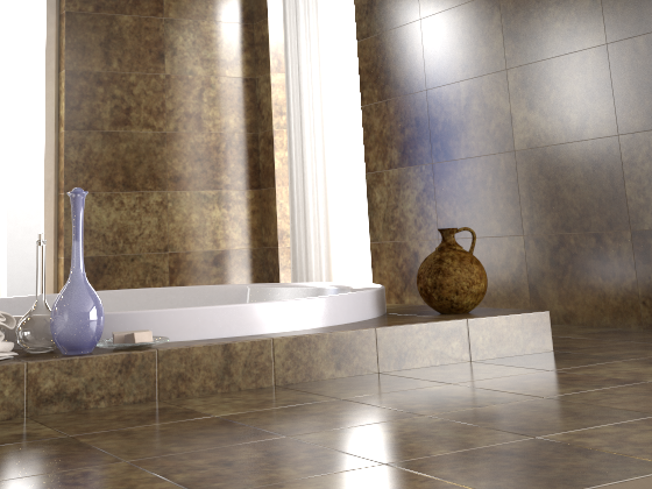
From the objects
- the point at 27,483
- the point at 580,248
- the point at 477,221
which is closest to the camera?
the point at 27,483

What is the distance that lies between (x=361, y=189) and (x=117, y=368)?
384 cm

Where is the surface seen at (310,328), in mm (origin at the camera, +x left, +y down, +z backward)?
(48, 234, -3093)

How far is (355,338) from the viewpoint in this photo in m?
3.00

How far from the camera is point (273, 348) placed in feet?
9.40

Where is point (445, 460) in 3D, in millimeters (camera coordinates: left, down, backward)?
(-198, 348, -1840)

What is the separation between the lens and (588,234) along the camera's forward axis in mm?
4115

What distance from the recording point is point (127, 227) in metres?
6.00

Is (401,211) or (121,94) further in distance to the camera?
(121,94)

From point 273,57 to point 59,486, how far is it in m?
4.79

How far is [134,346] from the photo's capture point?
8.71 feet

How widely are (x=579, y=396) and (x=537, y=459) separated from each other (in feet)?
2.22

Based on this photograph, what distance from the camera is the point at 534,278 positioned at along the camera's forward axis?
173 inches

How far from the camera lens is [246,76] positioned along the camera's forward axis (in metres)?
6.43

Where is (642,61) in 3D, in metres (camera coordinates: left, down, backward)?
(-1.19, -0.68, -3.79)

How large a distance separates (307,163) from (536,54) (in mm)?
1921

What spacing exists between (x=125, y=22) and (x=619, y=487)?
16.3 feet

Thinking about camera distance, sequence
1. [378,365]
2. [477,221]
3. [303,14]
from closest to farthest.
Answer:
[378,365], [477,221], [303,14]

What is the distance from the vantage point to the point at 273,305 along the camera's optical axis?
9.87ft

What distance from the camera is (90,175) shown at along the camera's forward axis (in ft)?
19.3

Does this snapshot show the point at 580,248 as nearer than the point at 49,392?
No

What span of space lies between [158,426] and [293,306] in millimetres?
827

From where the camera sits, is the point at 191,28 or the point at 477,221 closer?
the point at 477,221
